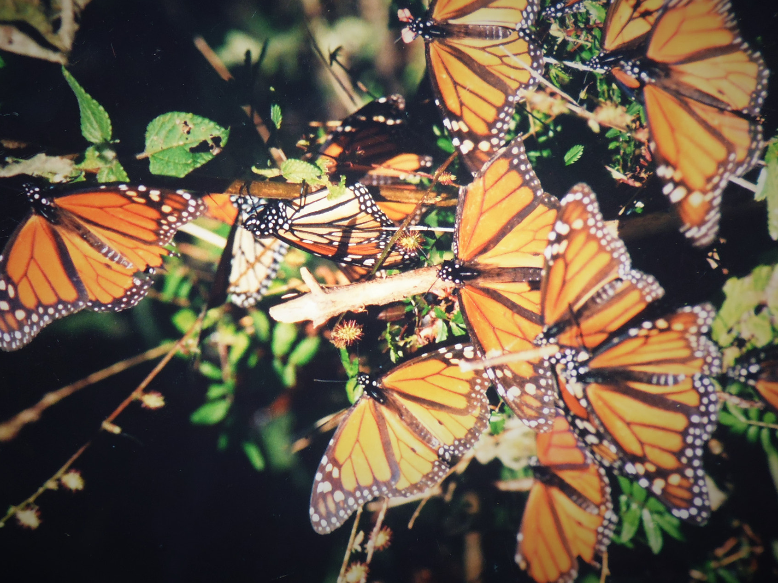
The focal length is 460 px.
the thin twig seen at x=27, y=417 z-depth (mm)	157
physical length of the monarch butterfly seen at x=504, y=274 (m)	0.092
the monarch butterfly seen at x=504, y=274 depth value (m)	0.155
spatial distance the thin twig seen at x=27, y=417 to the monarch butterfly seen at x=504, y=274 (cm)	17.1
